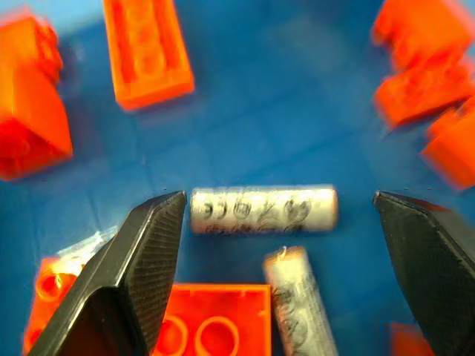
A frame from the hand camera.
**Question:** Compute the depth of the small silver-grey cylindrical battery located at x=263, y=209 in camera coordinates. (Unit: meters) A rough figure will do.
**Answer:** 0.10 m

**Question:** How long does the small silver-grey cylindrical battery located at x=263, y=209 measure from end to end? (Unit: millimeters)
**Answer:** 52 mm

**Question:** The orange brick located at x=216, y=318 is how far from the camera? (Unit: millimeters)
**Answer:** 90 mm

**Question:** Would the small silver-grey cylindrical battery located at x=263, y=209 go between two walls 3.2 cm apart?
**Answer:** yes

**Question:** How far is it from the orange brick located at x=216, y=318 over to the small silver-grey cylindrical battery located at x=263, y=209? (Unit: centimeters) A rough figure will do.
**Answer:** 4 cm

